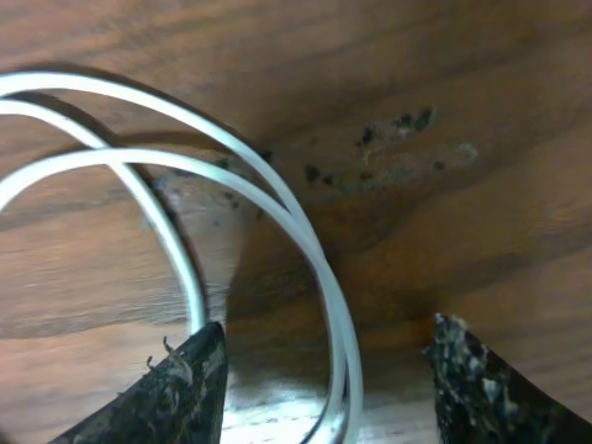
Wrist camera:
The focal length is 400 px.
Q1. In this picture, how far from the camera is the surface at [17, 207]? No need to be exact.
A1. 11 cm

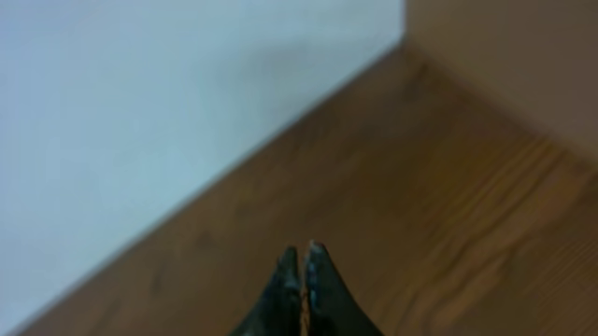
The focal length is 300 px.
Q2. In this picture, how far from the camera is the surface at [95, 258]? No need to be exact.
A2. 47 cm

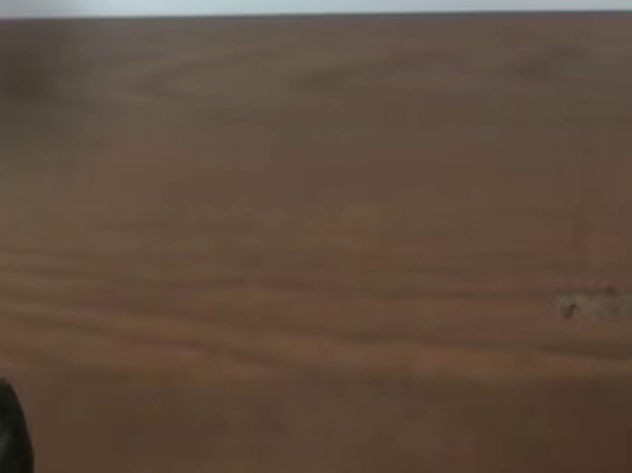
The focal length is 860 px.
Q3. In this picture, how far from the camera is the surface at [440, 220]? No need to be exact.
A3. 41 cm

